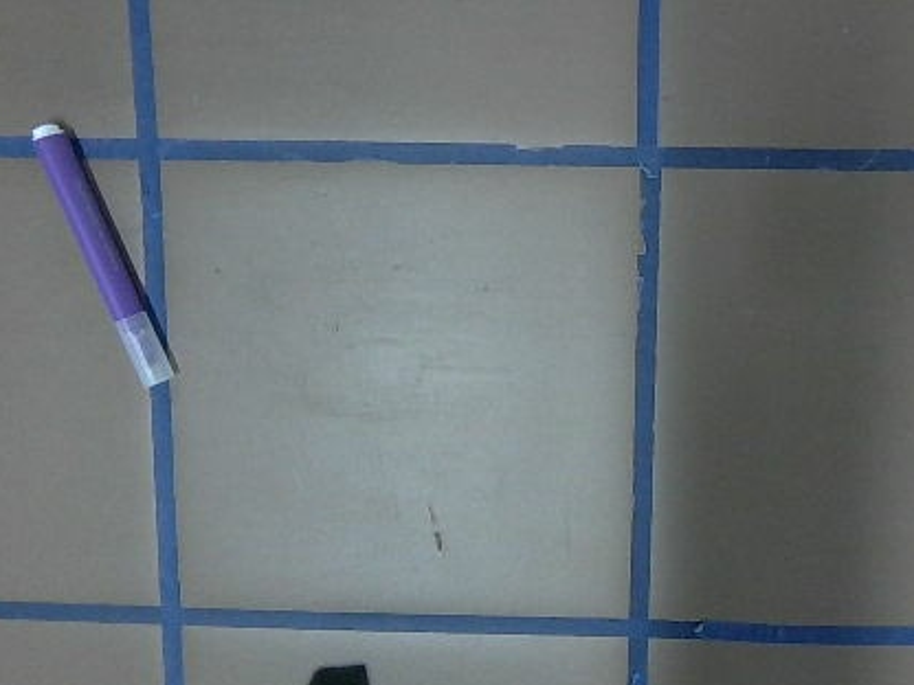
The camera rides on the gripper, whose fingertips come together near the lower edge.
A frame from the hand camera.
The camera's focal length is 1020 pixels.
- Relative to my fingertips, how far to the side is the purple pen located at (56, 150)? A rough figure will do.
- 0.27 m left
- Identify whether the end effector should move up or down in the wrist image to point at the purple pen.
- up
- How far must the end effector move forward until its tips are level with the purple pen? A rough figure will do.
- 0.34 m
